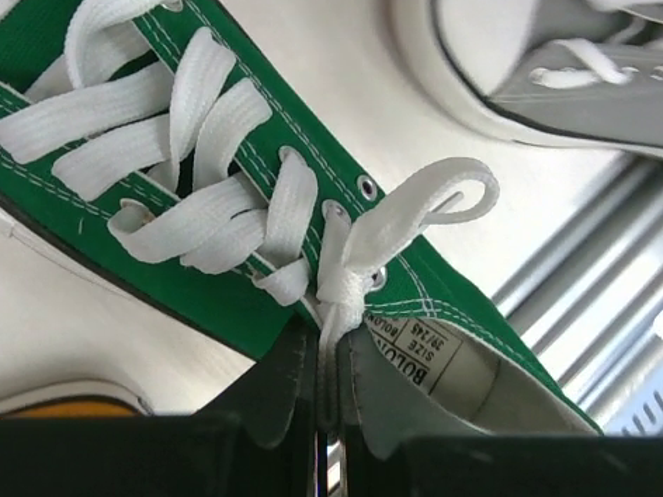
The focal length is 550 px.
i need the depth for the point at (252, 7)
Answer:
25.1 centimeters
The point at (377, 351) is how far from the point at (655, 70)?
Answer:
24.2 centimeters
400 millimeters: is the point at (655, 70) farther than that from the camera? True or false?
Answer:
false
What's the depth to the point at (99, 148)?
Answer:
12.4 centimeters
